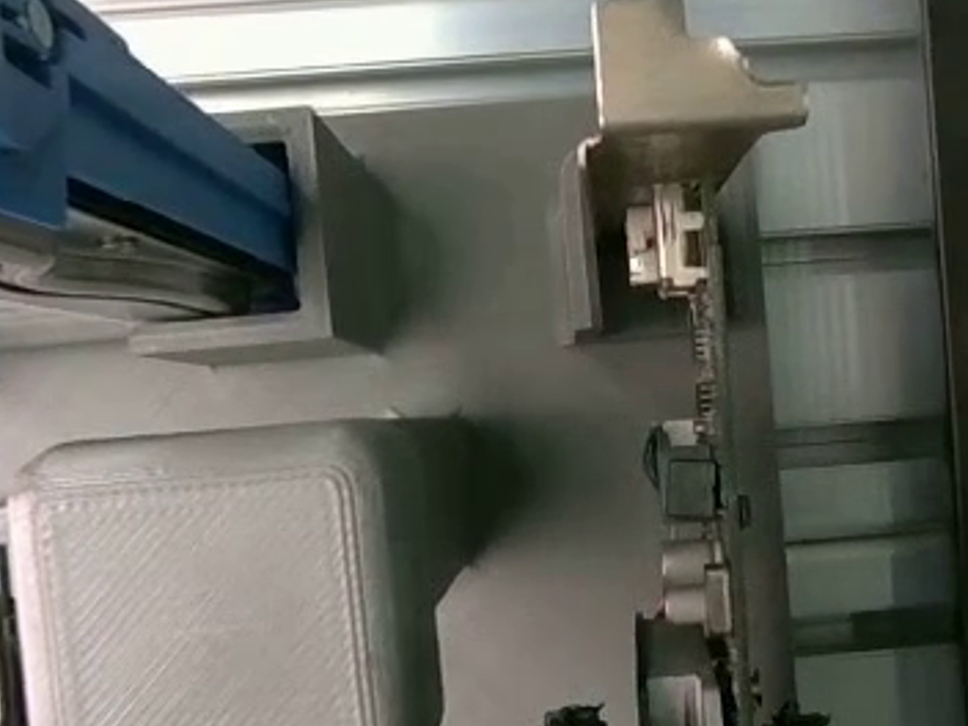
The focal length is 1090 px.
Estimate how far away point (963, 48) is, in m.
0.207
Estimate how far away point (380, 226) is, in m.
0.211
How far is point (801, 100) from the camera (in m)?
0.098
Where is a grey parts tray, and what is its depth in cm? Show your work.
Position in the image: (248, 614)
Edge pixels: (23, 643), (437, 605)
Apparent span = √((437 − 23)² + (643 − 605)²) = 416 px
True span ≈ 3.0 cm
Distance = focal length × true span ÷ apparent span = 1090 × 3.0 ÷ 416 = 7.9 cm
